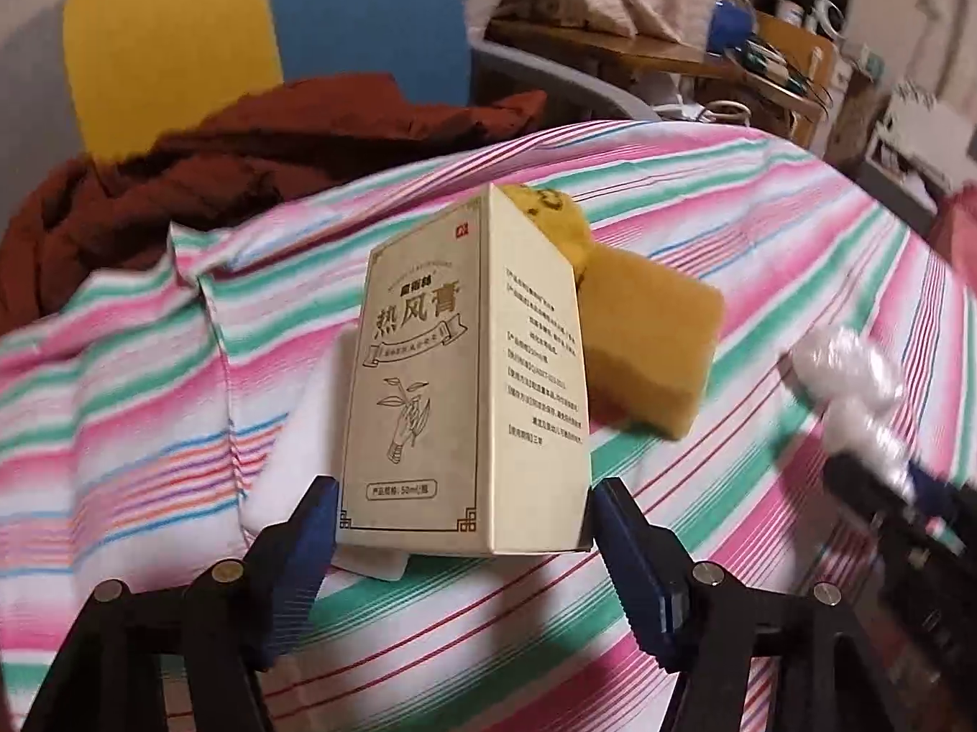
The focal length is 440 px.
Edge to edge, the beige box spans 6.6 cm.
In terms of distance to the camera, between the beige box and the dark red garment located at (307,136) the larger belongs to the dark red garment.
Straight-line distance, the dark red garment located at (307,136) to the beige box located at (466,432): 34.8 cm.
